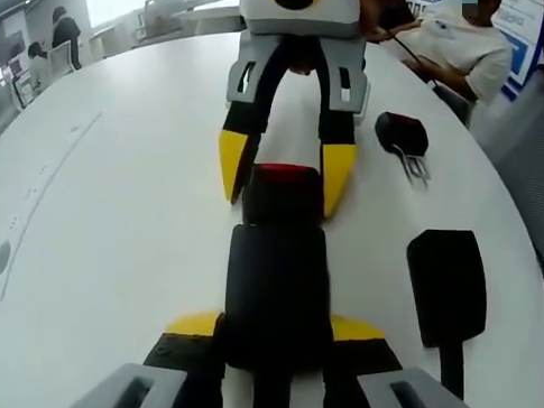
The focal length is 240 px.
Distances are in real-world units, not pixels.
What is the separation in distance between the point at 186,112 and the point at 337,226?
225 mm

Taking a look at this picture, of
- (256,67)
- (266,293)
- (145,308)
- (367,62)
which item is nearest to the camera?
(266,293)

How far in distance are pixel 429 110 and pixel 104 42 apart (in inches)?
178.85

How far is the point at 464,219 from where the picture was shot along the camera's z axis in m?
0.17

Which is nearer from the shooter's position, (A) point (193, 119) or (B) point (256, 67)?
(B) point (256, 67)

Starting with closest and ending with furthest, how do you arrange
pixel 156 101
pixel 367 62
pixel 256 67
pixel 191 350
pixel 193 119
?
pixel 191 350 → pixel 256 67 → pixel 193 119 → pixel 156 101 → pixel 367 62

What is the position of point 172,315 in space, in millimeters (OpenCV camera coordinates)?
(-61, 69, 127)

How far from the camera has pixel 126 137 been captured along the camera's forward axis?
24.2 centimetres

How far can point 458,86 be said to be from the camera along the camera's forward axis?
0.65m

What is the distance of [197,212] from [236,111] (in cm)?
8.1

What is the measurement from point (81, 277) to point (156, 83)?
1.127 ft

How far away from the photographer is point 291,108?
0.895 feet

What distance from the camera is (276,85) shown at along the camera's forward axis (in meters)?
0.18

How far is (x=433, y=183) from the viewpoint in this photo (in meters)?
0.20

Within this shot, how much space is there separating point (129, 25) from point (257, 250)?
13.488 ft

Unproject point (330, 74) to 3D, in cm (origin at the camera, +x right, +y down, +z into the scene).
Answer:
(4.1, -9.0, 14.6)

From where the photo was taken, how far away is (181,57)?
1.433ft

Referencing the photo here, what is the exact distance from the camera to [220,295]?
0.14m

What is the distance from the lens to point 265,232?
0.12 metres

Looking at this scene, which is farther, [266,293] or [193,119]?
[193,119]

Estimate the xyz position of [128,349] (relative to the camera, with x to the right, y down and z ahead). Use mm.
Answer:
(-90, 91, 109)

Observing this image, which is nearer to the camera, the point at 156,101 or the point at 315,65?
the point at 315,65

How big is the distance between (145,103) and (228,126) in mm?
222
